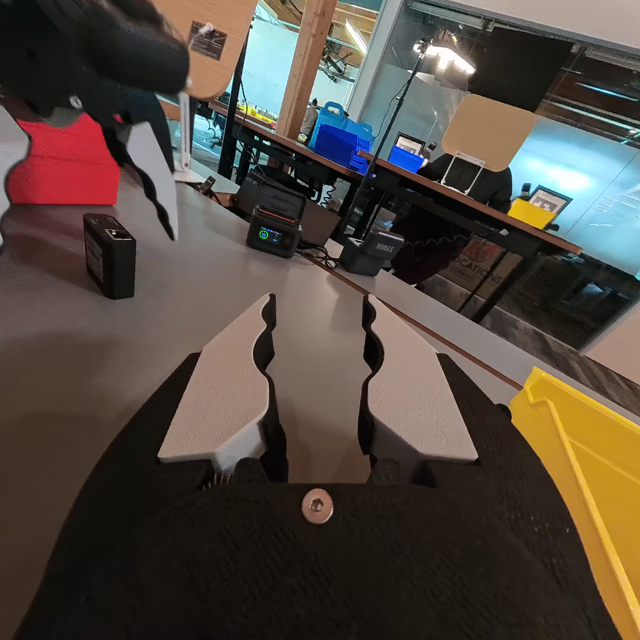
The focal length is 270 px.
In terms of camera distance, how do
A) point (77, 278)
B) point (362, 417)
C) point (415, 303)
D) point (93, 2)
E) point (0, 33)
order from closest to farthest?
point (362, 417) → point (93, 2) → point (0, 33) → point (77, 278) → point (415, 303)

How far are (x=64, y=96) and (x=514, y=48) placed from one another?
1552 millimetres

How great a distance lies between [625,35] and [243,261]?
4.051 m

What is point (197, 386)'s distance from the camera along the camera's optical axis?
0.080m

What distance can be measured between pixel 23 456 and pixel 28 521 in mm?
31

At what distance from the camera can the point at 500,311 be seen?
334.8 cm

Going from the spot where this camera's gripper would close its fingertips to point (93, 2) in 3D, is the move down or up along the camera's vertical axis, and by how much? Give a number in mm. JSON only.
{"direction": "up", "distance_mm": 98}

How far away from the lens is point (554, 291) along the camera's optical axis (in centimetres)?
313.7

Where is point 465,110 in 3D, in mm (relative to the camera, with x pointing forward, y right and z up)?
(1255, 678, 979)

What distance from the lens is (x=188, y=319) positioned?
0.236m

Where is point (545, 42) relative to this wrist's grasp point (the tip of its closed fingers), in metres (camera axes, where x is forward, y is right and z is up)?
(0.821, 0.820, 0.992)

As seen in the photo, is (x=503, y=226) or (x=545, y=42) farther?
(x=503, y=226)

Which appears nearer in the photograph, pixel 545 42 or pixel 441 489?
pixel 441 489

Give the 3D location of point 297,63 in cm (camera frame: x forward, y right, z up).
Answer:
(235.2, -20.0, 224.4)

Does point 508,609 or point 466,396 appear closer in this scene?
point 508,609

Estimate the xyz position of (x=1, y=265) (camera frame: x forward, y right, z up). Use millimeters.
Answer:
(207, -246, 42)

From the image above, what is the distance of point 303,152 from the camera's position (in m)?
1.690

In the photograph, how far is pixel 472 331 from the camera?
478 mm

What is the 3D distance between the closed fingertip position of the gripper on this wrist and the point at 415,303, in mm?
377

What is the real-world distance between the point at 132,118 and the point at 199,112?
249.4cm

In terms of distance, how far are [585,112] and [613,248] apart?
1362 millimetres

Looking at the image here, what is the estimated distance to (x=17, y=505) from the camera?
0.111 meters

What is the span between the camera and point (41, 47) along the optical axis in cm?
13.9

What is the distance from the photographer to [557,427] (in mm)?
134

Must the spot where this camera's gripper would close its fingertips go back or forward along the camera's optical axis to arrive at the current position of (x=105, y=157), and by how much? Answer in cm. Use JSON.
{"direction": "forward", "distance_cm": 15.5}

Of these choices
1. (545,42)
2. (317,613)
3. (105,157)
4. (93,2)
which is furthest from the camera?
(545,42)

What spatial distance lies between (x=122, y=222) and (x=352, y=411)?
34.8 cm
